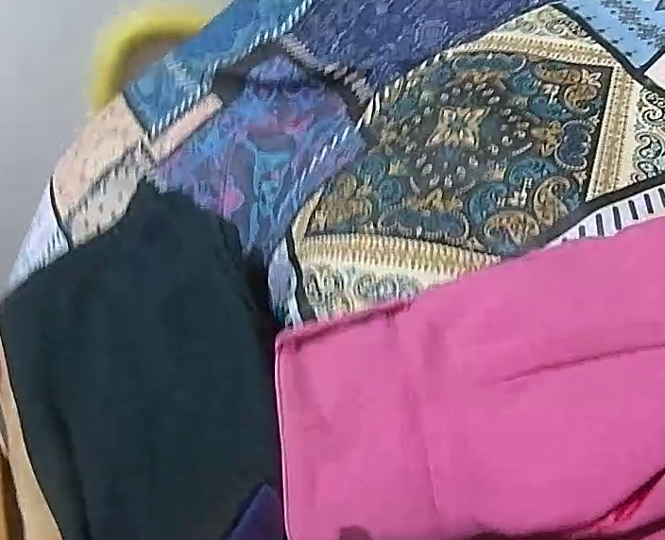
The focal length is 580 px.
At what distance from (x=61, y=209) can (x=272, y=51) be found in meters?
0.28

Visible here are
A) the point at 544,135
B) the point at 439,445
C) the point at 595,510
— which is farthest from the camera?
the point at 544,135

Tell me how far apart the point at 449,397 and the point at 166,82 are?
56.3 centimetres

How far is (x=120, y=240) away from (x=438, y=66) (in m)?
0.25

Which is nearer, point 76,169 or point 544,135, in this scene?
point 544,135

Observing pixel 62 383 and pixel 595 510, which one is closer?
pixel 595 510

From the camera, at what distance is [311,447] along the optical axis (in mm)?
153

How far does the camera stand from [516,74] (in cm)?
33.1

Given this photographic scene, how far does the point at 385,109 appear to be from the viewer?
14.55 inches

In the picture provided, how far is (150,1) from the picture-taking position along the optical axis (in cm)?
120.1

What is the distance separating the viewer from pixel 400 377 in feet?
0.53

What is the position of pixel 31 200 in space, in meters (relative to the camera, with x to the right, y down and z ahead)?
(-0.778, -0.189, 1.331)

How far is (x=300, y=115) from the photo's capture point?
520 mm

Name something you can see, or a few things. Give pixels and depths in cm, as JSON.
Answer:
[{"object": "dark folded garment", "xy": [137, 366], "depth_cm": 33.6}, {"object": "blue patchwork bedspread", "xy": [486, 102], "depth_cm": 32.0}]

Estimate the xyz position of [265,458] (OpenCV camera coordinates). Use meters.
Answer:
(-0.030, 0.076, 0.232)

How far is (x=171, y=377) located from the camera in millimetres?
309

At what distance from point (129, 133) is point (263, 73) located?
172mm

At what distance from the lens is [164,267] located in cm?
36.5
